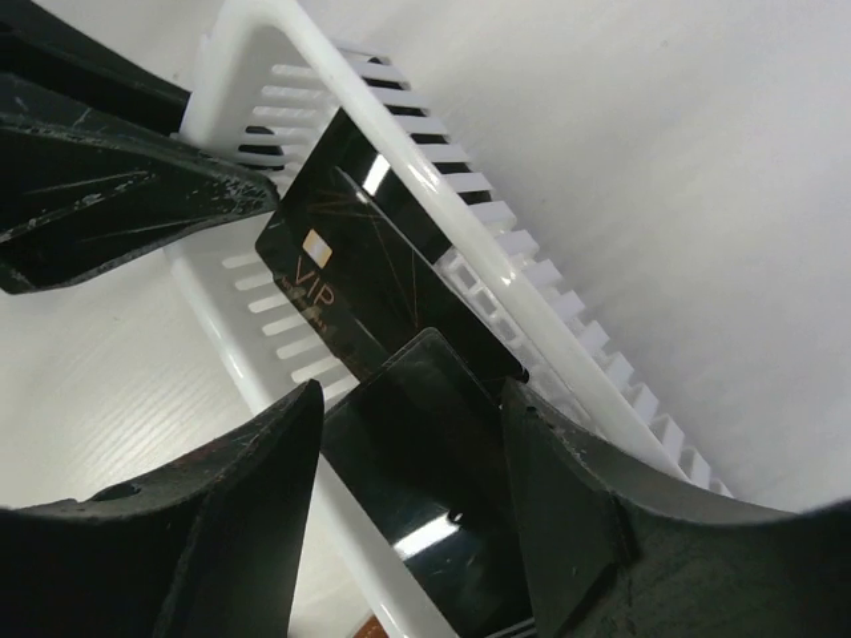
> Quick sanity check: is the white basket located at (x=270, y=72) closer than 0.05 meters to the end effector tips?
no
